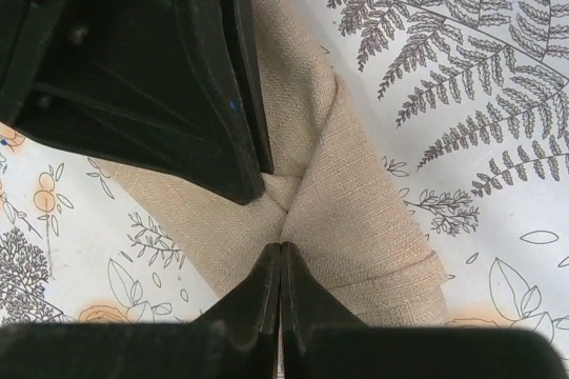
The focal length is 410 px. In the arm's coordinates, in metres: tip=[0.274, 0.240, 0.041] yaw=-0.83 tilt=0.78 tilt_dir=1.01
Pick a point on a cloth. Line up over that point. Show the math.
Cloth: pixel (328, 200)
Where the gripper would land: (298, 237)
Gap right in the image ≈ 0.015 m
Gap up in the image ≈ 0.020 m
Image right, in the arm's axes = (cos(yaw), sin(yaw)) = (cos(-0.83), sin(-0.83)) = (0.675, -0.738)
Image up, in the arm's axes = (-sin(yaw), cos(yaw)) = (0.738, 0.675)
Move = gap right × image right + gap up × image up = 0.015 × (0.675, -0.738) + 0.020 × (0.738, 0.675) = (0.025, 0.002) m
Target = tip + move = (0.274, 0.240) + (0.025, 0.002) = (0.299, 0.242) m
Distance to move = √(0.025² + 0.002²) = 0.025 m
Lined up to begin with (within 0.02 m)? 0.025 ≥ 0.02, so no
